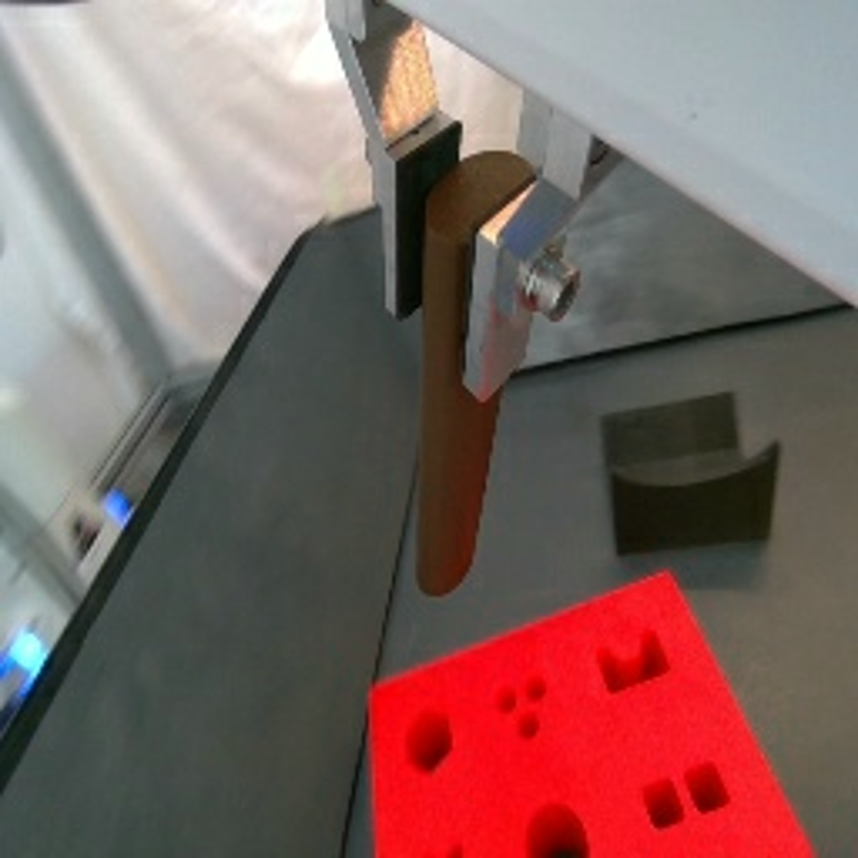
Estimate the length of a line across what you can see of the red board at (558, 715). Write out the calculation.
Physical size ≈ 23.8 cm
Opposite edges: (370, 715), (742, 715)
Size in the image = 742 - 370 = 372 px
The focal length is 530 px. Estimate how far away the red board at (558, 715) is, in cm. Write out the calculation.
Depth = focal length * physical size / size in the image = 530 * 23.8 / 372 = 33.9 cm
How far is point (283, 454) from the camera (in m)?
0.504
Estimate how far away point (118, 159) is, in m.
0.805
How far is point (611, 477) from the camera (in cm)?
41.7
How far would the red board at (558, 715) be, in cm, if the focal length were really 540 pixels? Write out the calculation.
Depth = focal length * physical size / size in the image = 540 * 23.8 / 372 = 34.5 cm
